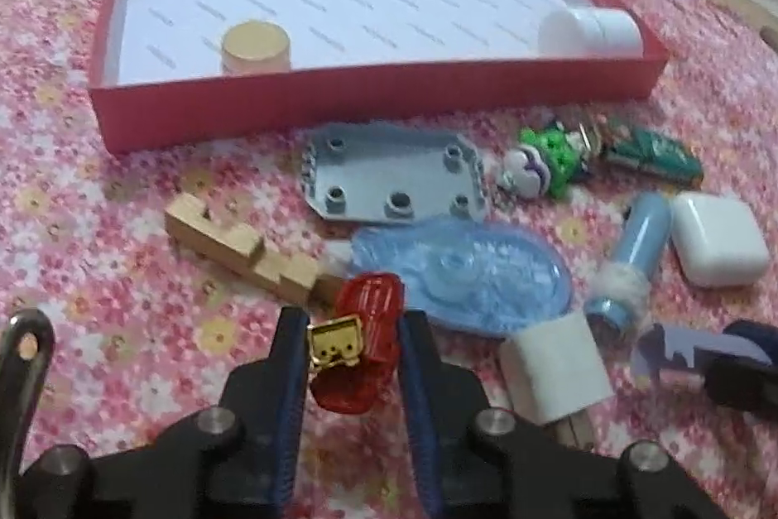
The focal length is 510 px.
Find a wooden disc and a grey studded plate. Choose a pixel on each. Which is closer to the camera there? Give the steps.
Wooden disc: at (253, 45), depth ~ 21.4 cm
Grey studded plate: at (391, 180), depth ~ 18.6 cm
Depths: 18.6 < 21.4
Answer: grey studded plate
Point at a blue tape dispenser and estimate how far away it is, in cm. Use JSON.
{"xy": [458, 279], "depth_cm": 15.2}
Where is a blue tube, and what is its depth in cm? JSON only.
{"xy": [636, 259], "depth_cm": 15.4}
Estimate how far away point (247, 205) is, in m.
0.177
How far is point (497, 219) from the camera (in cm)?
18.4
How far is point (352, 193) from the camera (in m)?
0.180
